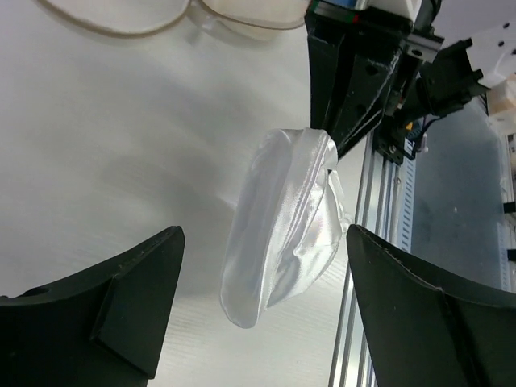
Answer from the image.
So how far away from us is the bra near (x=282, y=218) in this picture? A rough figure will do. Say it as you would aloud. eighteen centimetres
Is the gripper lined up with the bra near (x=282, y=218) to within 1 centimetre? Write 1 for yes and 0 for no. 0
